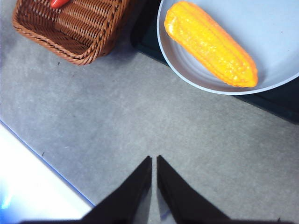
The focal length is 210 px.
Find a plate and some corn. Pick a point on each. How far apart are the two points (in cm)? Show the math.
Plate: at (275, 28), depth ~ 24.9 cm
Corn: at (210, 43), depth ~ 23.0 cm
Offset across the image ~ 8.5 cm
Depth offset = 24.9 - 23.0 = 1.9 cm
Total distance = sqrt(offset across the image**2 + depth offset**2) = sqrt(8.5**2 + 1.9**2) = 8.7 cm
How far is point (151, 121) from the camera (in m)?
0.29
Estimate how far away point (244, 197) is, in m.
0.24
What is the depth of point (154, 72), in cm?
30.3
